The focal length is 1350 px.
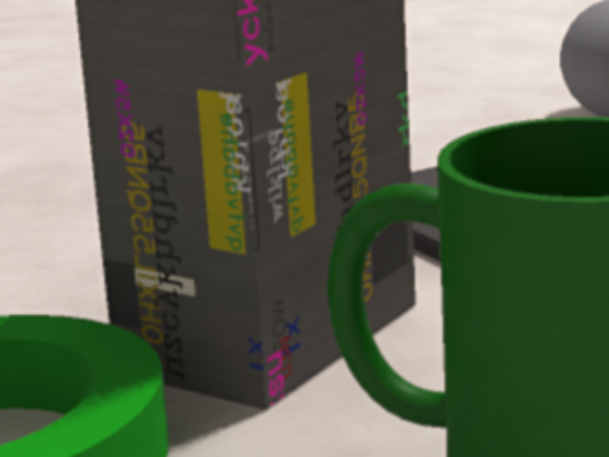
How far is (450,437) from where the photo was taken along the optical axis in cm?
34.9

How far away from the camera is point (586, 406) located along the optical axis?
1.028ft

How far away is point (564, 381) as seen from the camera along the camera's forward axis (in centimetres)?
31.2

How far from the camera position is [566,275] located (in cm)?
30.3

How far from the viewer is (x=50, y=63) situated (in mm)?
942

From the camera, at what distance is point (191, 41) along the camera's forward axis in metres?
0.405
